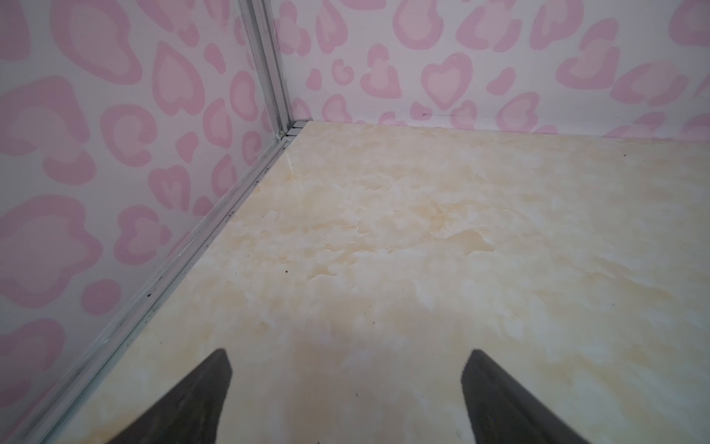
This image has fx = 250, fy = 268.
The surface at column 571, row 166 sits 12.1 in from the camera.
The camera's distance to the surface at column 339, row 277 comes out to 9.0 in.
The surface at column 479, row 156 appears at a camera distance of 13.3 in.
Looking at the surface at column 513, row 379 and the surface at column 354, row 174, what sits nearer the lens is the surface at column 513, row 379.
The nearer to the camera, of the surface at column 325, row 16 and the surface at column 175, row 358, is the surface at column 175, row 358.
